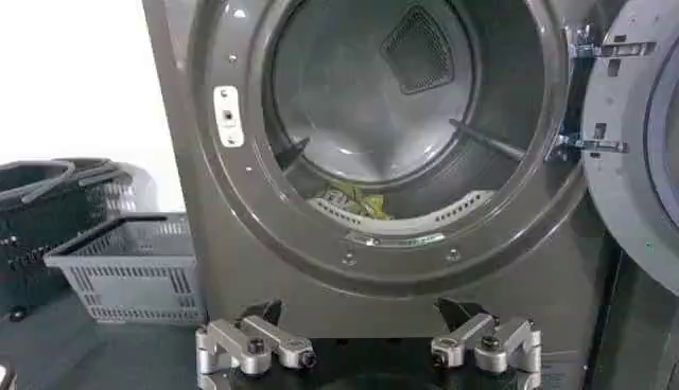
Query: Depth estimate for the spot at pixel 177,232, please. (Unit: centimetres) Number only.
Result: 8.8
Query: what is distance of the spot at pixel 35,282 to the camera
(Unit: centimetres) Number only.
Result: 8.0
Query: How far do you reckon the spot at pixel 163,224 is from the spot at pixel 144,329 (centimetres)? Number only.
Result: 2.7
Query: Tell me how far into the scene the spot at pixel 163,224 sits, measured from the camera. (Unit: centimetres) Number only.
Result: 8.7
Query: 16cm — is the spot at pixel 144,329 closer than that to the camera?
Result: yes
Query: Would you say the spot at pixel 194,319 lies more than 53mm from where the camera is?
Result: yes
